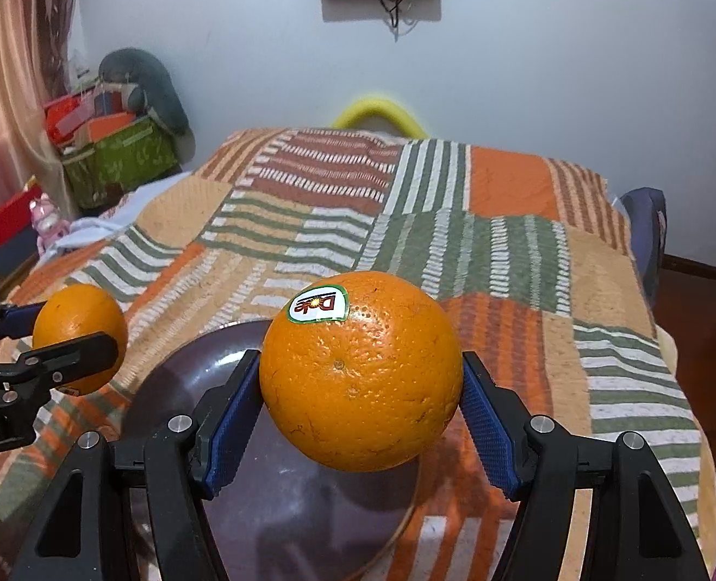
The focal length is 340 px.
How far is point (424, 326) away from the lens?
0.319 feet

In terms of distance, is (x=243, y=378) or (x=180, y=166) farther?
(x=180, y=166)

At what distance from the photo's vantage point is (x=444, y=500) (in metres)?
0.162

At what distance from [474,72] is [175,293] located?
112.4cm

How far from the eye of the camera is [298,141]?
48.5 cm

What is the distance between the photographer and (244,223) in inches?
14.83

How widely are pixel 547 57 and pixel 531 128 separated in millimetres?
280

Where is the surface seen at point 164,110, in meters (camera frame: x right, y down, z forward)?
(-0.863, -0.788, 1.155)

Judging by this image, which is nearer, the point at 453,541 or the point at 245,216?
the point at 453,541

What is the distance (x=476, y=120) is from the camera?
1.031m

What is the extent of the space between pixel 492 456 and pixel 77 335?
17.2 centimetres

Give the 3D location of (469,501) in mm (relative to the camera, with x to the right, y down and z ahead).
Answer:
(64, 123, 160)

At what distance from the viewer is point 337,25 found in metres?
0.907

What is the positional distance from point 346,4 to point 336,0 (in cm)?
3.9

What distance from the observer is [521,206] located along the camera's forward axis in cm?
34.7

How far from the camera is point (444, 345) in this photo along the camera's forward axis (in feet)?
0.321

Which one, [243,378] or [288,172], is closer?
[243,378]

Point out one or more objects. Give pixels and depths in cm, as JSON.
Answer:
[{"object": "plate", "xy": [291, 528], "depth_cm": 15.3}, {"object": "plain orange", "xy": [78, 327], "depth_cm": 11.8}, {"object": "stickered orange", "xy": [360, 371], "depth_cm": 8.8}]
